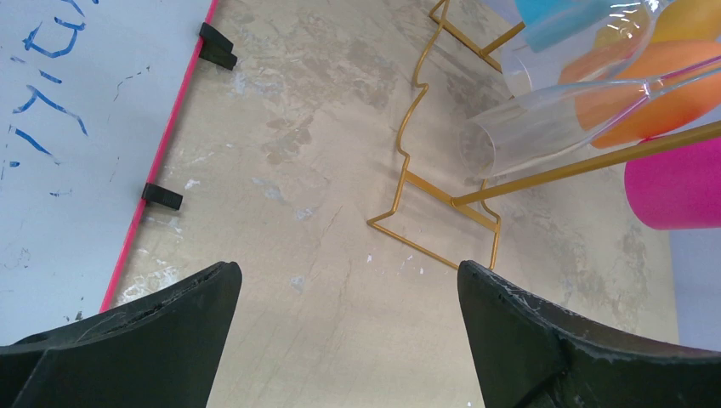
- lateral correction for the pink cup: Right.
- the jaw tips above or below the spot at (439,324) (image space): Above.
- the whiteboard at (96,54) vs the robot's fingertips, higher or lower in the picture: Higher.
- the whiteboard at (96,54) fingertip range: 8.7 inches.
